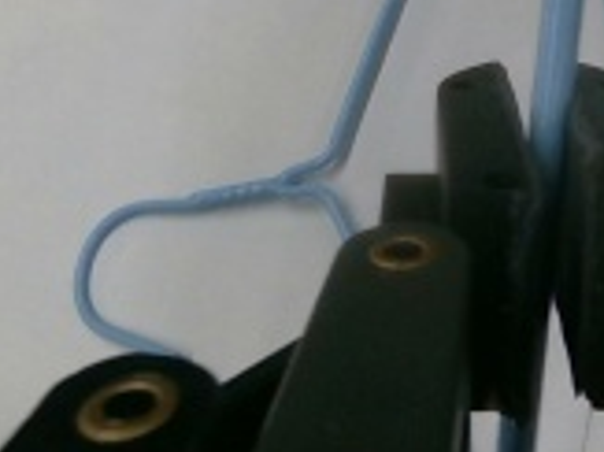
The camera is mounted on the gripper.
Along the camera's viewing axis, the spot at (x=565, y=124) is 10.1cm out.
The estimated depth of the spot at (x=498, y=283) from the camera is 8.8cm.
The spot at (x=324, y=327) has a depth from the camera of 7.1cm.
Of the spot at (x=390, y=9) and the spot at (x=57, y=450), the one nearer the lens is the spot at (x=57, y=450).
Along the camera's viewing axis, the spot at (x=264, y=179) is 28.3cm out.
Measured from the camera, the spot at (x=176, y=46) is 32.2cm away.
